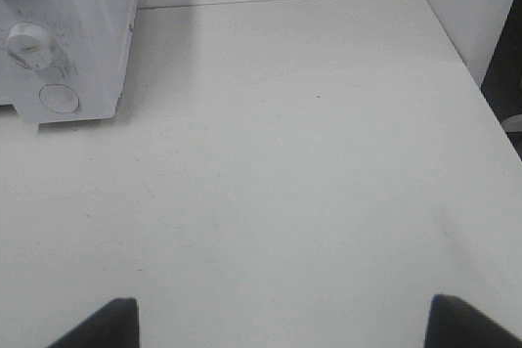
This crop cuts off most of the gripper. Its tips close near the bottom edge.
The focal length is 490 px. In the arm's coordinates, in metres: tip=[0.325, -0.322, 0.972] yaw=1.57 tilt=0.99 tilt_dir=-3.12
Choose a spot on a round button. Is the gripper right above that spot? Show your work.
Round button: at (58, 97)
Spot straight below the gripper: below the picture
Gap right in the picture ≈ -0.214 m
Gap up in the picture ≈ 0.318 m
Picture right, in the arm's axes = (cos(yaw), sin(yaw)) = (cos(1.57), sin(1.57)) = (0.001, 1.000)
Picture up, in the arm's axes = (-sin(yaw), cos(yaw)) = (-1.000, 0.001)
Move = gap right × picture right + gap up × picture up = -0.214 × (0.001, 1.000) + 0.318 × (-1.000, 0.001) = (-0.318, -0.214) m
New position = tip + move = (0.325, -0.322) + (-0.318, -0.214) = (0.007, -0.536) m
Length of the move = √((-0.318)² + (-0.214)²) = 0.383 m
Lined up (within 0.02 m)? 0.383 ≥ 0.02, so no
